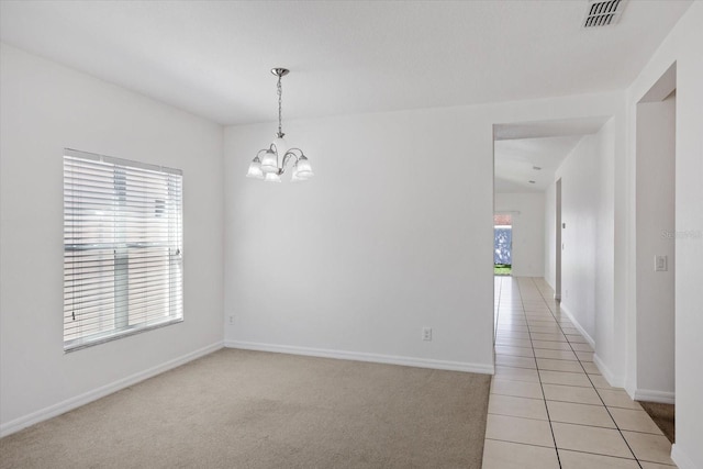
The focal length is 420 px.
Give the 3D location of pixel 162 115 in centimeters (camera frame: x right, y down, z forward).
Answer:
(-180, -113, 401)

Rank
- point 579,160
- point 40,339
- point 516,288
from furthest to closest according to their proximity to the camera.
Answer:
point 516,288, point 579,160, point 40,339

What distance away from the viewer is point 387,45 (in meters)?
2.78

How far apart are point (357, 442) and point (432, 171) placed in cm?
257

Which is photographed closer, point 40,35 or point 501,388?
point 40,35

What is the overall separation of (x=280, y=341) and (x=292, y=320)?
0.95 feet

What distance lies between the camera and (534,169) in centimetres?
824

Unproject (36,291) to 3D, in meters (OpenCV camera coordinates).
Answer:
(-2.21, 0.40, 2.96)

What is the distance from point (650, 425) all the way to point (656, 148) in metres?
2.02

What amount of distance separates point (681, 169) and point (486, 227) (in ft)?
5.77

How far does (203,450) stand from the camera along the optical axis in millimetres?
2557

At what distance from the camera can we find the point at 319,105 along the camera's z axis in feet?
13.5

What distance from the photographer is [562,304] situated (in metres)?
7.21

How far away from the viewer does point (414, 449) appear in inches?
101

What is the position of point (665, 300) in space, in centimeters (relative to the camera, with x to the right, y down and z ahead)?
(239, 50, 321)

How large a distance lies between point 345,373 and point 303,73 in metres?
2.67

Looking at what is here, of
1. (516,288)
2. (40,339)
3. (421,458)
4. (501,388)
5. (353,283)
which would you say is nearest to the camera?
(421,458)

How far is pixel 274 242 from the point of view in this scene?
186 inches

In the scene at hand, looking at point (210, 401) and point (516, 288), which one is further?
point (516, 288)

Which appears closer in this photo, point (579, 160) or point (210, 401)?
point (210, 401)

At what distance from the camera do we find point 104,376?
11.3 feet

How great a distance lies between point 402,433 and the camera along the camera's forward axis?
2.78m

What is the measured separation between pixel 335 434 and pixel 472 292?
1976 mm
